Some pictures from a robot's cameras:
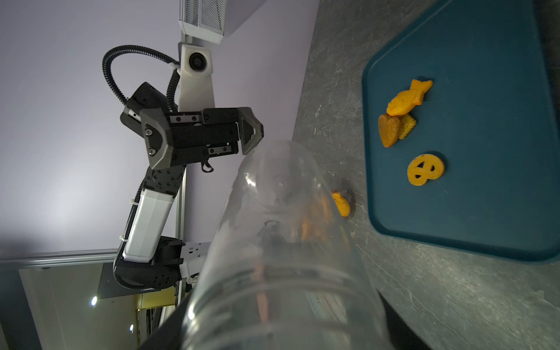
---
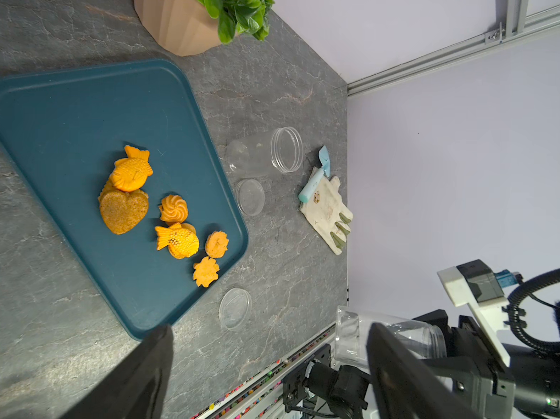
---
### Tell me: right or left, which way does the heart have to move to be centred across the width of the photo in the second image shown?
right

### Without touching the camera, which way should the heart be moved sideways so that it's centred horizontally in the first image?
left

